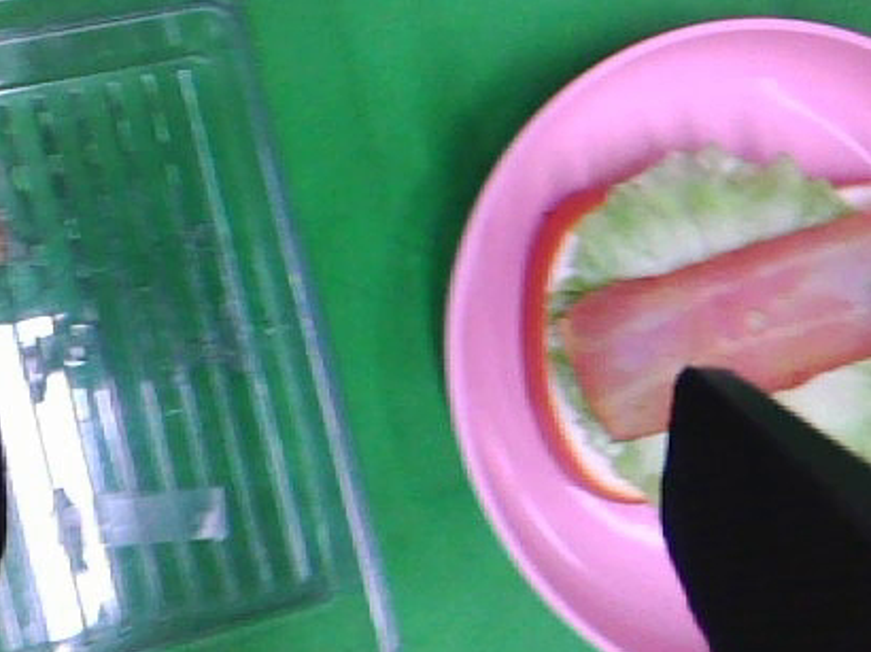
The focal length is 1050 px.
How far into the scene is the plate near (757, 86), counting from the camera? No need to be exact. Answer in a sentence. Its depth is about 343 mm.
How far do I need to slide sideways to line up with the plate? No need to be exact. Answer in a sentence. That's 141 mm right.
